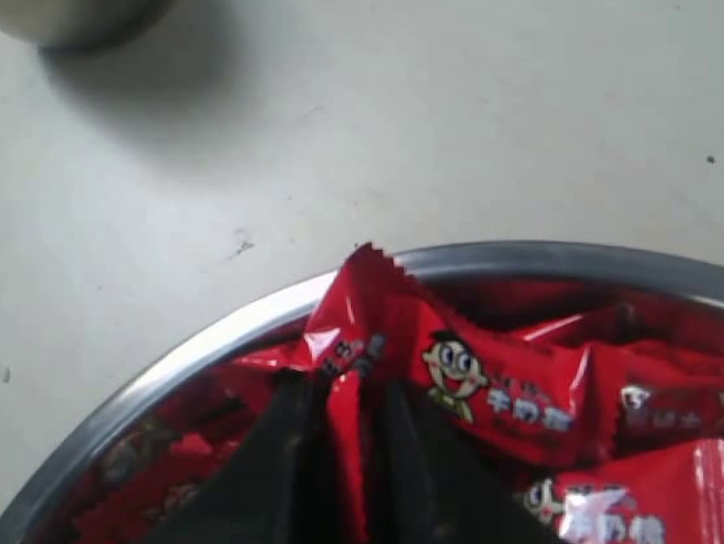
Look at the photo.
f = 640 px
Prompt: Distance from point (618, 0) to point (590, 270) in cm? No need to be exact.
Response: 10cm

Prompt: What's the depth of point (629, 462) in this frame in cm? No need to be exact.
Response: 11cm

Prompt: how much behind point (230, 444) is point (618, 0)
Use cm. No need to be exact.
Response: 5cm

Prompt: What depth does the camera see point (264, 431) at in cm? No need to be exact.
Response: 10cm

